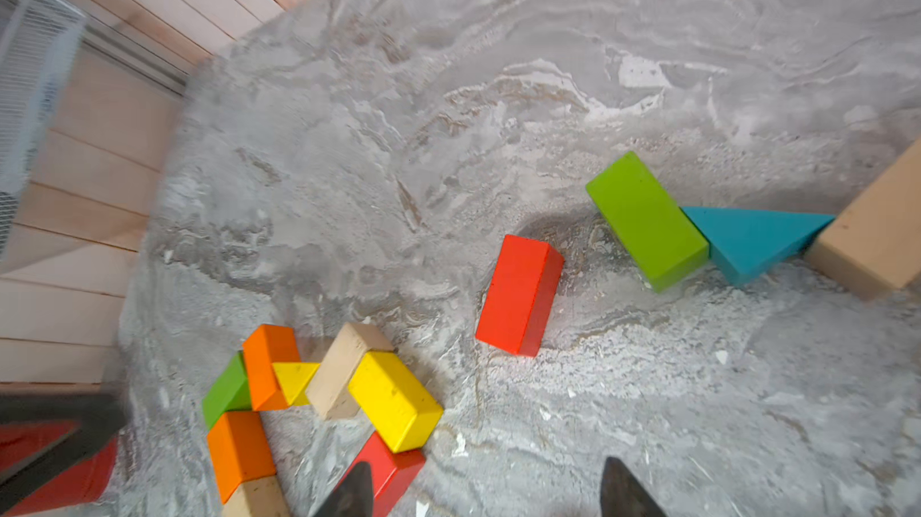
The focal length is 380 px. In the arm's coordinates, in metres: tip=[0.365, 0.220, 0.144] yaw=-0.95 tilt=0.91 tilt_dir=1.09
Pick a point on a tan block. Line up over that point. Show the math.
Tan block: at (361, 339)
Spot straight below the gripper: (612, 440)
Error right in the image ≈ -0.155 m
Error up in the image ≈ 0.054 m
Image right, in the arm's axes = (cos(yaw), sin(yaw)) = (cos(-0.95), sin(-0.95)) = (0.582, -0.813)
Image up, in the arm's axes = (-sin(yaw), cos(yaw)) = (0.813, 0.582)
Move = error right * image right + error up * image up = -0.155 * (0.582, -0.813) + 0.054 * (0.813, 0.582) = (-0.046, 0.157) m
Goal = tip + move = (0.365, 0.220) + (-0.046, 0.157) = (0.319, 0.377) m
Distance to move = sqrt((-0.046)^2 + 0.157^2) = 0.164 m
Lined up already (within 0.02 m)? 0.164 >= 0.02, so no
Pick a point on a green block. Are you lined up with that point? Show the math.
Green block: at (655, 229)
Spot straight below the gripper: (612, 440)
Error right in the image ≈ 0.035 m
Error up in the image ≈ 0.092 m
Image right, in the arm's axes = (cos(yaw), sin(yaw)) = (cos(-0.95), sin(-0.95)) = (0.582, -0.813)
Image up, in the arm's axes = (-sin(yaw), cos(yaw)) = (0.813, 0.582)
Move = error right * image right + error up * image up = 0.035 * (0.582, -0.813) + 0.092 * (0.813, 0.582) = (0.095, 0.025) m
Goal = tip + move = (0.365, 0.220) + (0.095, 0.025) = (0.460, 0.245) m
Distance to move = sqrt(0.095^2 + 0.025^2) = 0.098 m
Lined up (within 0.02 m)? 0.098 >= 0.02, so no
